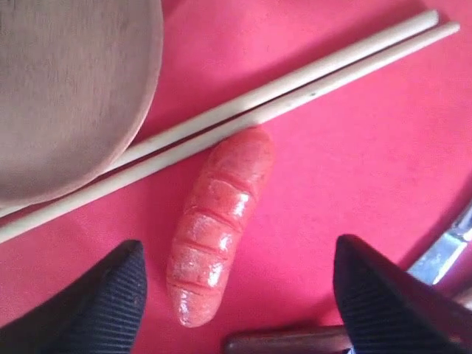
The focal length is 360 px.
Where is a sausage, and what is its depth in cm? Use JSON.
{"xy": [214, 221], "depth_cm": 14.9}
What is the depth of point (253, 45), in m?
0.15
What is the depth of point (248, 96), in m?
0.16
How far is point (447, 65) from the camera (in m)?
0.16
